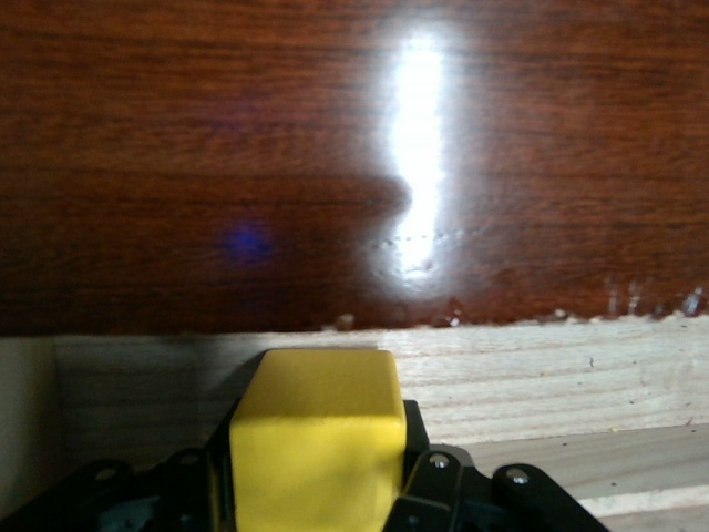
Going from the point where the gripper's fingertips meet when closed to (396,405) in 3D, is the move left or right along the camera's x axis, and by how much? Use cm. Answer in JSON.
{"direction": "right", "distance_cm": 2.2}

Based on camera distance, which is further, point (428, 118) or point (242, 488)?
point (242, 488)

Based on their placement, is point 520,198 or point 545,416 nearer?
point 520,198

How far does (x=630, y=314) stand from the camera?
0.09 metres

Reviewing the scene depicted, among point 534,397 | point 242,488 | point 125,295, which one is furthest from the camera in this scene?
point 534,397

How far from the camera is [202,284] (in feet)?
0.25

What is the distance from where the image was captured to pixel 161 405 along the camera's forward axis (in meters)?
0.17

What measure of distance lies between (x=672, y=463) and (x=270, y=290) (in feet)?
0.68

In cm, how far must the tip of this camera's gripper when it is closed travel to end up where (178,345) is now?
6.5

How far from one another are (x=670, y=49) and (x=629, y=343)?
15.4 cm

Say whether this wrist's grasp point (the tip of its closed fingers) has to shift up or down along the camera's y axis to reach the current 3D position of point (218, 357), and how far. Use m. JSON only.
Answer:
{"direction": "up", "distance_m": 0.025}

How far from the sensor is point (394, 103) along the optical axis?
7.9cm

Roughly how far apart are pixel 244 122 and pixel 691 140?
9.1cm

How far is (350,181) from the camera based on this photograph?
7.9 cm

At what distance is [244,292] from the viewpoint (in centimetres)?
7.8

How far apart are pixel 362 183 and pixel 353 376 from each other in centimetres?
8.4

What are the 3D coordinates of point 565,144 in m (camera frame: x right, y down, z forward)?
(0.042, -0.025, 0.085)

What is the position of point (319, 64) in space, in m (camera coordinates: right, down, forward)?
(-0.007, -0.036, 0.076)

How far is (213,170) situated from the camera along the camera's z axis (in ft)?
0.25

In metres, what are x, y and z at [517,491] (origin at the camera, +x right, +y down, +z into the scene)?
(0.038, 0.053, 0.101)

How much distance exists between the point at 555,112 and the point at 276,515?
12.4cm

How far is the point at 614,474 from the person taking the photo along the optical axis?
0.18 metres

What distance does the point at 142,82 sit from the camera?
7.2 centimetres

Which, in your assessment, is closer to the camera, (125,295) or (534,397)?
(125,295)

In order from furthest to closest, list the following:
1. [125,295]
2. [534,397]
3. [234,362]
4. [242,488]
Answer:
[534,397] > [234,362] > [242,488] > [125,295]

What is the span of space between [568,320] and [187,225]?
0.08m

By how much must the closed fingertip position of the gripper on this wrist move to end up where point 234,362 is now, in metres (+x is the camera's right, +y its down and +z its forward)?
(-0.038, -0.022, 0.006)
